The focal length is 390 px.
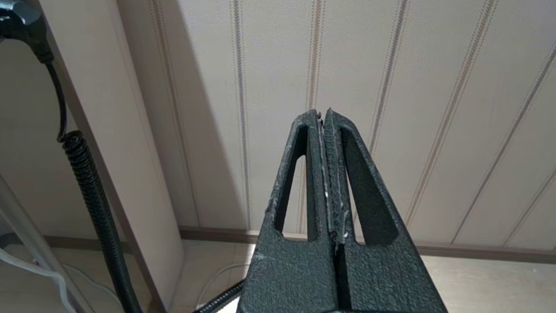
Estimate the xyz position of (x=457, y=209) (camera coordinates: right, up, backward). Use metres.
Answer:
(0.358, -0.105, -0.766)

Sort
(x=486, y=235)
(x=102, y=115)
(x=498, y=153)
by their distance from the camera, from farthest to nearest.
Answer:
(x=486, y=235), (x=498, y=153), (x=102, y=115)

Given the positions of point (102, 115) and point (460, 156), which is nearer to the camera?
point (102, 115)

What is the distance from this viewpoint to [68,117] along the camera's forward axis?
1.618ft

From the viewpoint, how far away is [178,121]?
716mm

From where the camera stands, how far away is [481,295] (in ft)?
2.820

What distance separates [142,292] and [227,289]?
180 mm

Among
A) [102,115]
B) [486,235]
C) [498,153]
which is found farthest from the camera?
[486,235]

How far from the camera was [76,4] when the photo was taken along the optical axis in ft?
1.451

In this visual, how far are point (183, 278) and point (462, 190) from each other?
0.635 m

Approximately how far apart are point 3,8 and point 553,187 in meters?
0.847

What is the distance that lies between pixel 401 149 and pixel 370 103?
11.7cm

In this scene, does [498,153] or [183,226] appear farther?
[183,226]

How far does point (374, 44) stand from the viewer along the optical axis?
0.555 metres

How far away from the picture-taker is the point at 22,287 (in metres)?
0.878

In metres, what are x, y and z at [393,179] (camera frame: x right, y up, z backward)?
(0.220, -0.043, -0.735)

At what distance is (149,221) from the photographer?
70.4 centimetres

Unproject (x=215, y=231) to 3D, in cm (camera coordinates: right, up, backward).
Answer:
(-14.9, -17.9, -95.4)

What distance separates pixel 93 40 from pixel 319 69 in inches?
12.49

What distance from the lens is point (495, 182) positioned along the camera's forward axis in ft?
2.312

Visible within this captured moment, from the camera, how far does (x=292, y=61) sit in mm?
593

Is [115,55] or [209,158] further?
[209,158]

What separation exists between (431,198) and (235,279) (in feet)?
1.551
